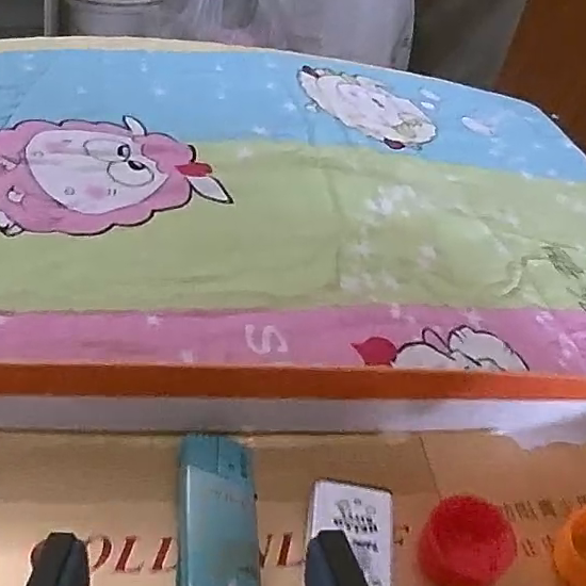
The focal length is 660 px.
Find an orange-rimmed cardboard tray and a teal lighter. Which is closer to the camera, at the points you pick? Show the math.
Orange-rimmed cardboard tray: at (249, 376), depth ≈ 19.3 cm
Teal lighter: at (222, 573), depth ≈ 16.7 cm
Depths: 16.7 < 19.3
Answer: teal lighter
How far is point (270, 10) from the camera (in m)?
1.080
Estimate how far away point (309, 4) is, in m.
1.182
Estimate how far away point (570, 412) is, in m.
0.221
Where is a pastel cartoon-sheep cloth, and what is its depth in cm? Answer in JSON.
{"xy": [165, 231], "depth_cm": 28.0}
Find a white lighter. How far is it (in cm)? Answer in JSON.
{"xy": [372, 533], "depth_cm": 18.1}
